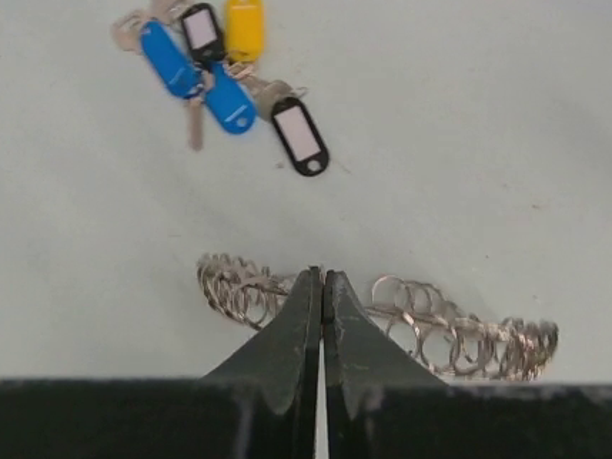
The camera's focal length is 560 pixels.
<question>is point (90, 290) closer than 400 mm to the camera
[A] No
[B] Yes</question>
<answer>[B] Yes</answer>
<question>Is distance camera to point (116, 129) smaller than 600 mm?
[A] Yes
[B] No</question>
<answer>[A] Yes</answer>
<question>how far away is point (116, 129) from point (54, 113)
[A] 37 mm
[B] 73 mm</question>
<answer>[A] 37 mm</answer>
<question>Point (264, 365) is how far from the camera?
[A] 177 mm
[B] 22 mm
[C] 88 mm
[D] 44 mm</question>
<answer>[C] 88 mm</answer>
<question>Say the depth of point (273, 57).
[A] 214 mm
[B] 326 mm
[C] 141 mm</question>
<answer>[B] 326 mm</answer>
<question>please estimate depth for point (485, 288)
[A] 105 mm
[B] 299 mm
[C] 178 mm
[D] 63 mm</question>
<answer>[B] 299 mm</answer>
